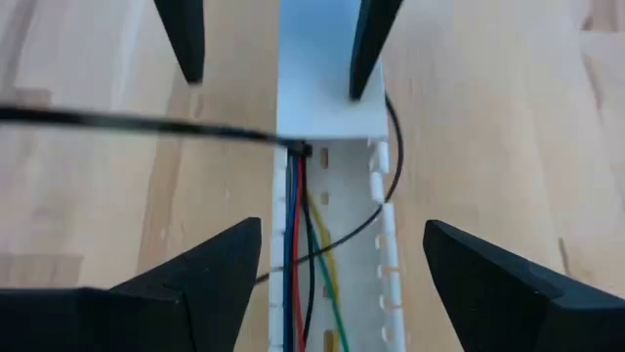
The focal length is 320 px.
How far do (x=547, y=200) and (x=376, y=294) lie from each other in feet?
0.438

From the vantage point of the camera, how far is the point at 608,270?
19.7 centimetres

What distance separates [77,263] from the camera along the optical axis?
0.191m

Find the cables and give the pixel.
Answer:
(294, 258)

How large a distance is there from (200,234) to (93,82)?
0.134m

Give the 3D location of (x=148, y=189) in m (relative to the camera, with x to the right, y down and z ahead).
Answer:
(-0.110, 0.007, 0.208)

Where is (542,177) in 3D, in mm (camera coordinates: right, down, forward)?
(155, -1, 214)

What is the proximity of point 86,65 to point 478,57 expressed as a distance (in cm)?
28.9

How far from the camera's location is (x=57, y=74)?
0.220 meters

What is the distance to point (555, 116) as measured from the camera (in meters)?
0.229

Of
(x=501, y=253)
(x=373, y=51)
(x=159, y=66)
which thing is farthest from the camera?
(x=159, y=66)

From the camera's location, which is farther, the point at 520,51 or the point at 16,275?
the point at 520,51

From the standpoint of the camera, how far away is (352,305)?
0.597 ft

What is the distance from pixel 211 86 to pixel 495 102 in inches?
8.11

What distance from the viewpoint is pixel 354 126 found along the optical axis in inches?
6.30

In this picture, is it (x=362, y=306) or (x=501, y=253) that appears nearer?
(x=501, y=253)

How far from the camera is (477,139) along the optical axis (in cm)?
22.0

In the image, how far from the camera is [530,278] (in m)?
0.064
